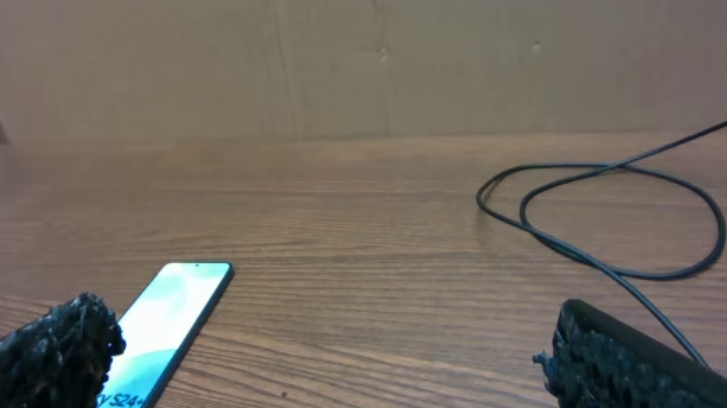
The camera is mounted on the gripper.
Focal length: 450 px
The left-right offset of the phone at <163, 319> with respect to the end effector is 0.145 m left.
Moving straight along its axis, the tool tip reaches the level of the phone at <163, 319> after 0.208 m.
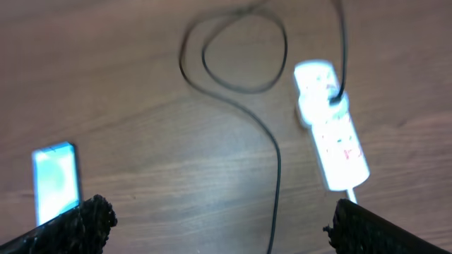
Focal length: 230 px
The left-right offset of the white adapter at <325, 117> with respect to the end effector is 0.151 m right.
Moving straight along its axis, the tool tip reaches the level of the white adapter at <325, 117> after 0.247 m.
